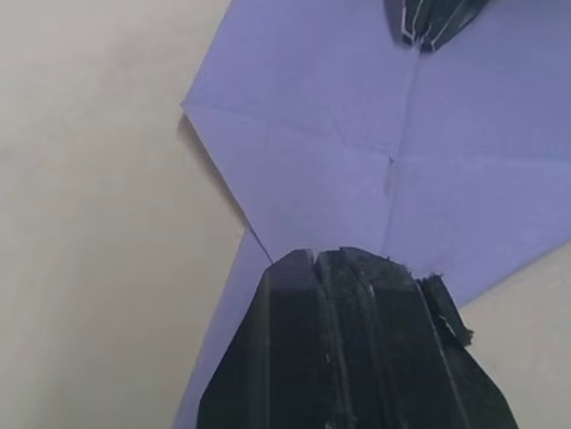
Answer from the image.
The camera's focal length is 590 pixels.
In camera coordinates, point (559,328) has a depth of 9.7 cm.
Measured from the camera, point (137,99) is 12.0 cm away.
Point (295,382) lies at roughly 6.0 cm from the camera.
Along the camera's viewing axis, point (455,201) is 10.7 cm out.
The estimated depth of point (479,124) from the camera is 11.6 cm.
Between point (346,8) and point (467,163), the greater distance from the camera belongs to point (346,8).
